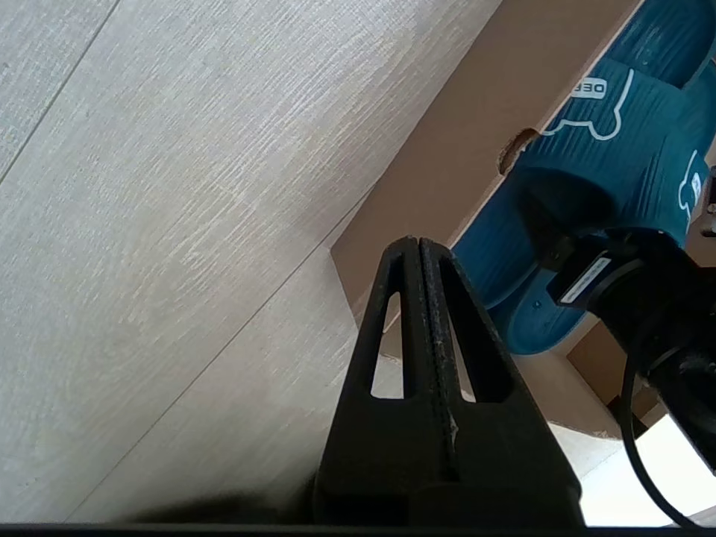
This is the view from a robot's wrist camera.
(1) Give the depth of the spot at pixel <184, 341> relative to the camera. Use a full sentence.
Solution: The z-distance from the camera to the spot at pixel <184, 341> is 40.4 cm.
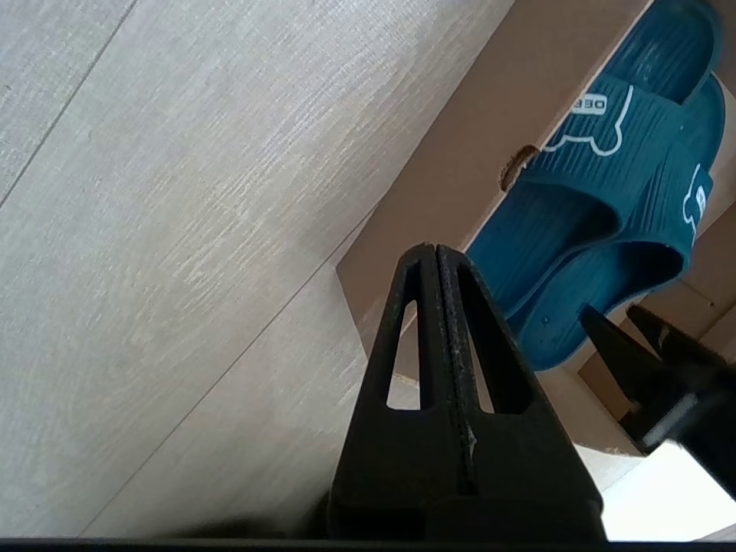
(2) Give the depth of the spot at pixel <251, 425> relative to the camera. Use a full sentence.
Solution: The z-distance from the camera to the spot at pixel <251, 425> is 46.4 cm.
